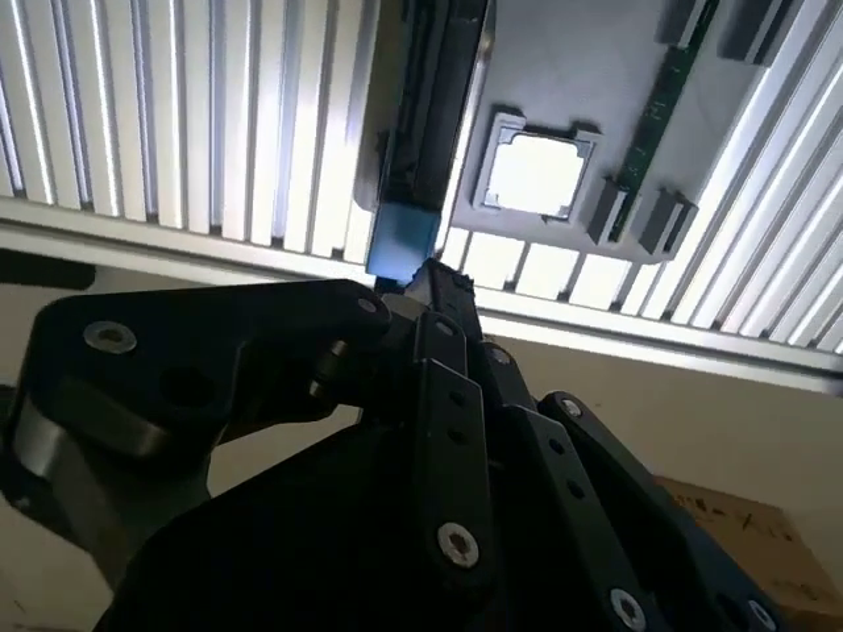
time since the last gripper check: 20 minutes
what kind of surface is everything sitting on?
a ridged, light metal-looking surface
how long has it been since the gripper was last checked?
it's been 20 minutes since the last gripper check.
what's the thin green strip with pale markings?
it looks like a computer memory stick or a similar circuit board.
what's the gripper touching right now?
its tip is at the blue end of a long dark piece.
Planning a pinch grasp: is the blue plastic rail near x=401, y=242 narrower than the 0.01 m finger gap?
No
